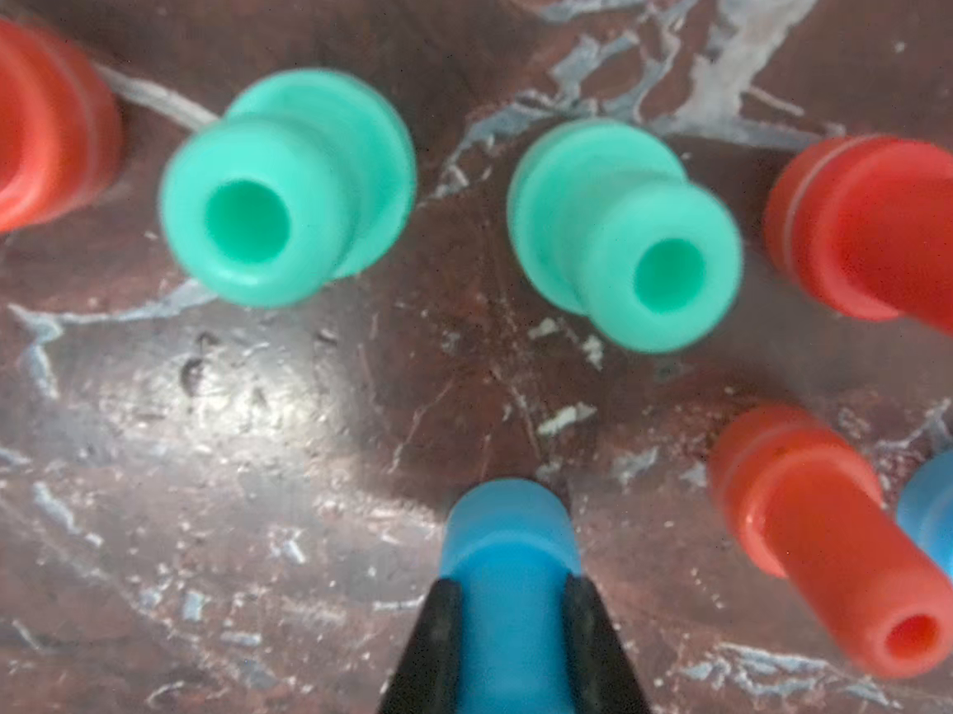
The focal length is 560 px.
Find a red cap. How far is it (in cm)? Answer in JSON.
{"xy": [794, 487], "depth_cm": 9.4}
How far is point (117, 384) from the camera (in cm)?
9.7
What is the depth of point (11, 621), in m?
0.109
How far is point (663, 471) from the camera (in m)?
0.112
